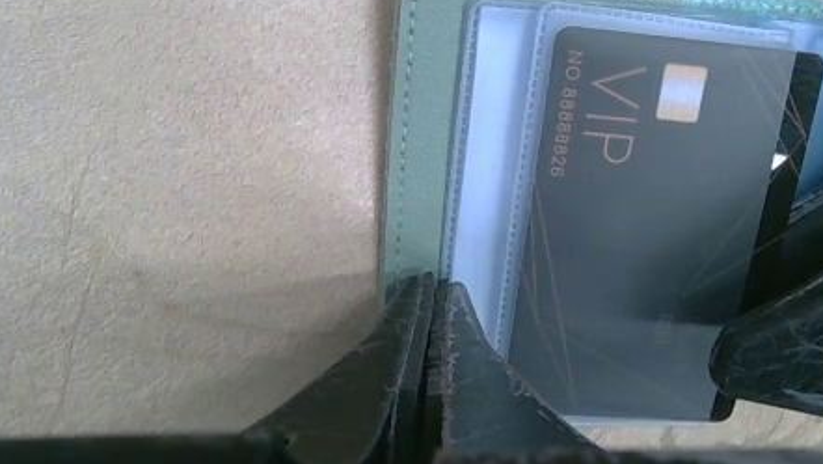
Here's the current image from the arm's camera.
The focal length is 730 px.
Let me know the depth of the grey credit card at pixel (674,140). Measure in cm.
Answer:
14.4 cm
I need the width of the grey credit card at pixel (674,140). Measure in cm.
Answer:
5.3 cm
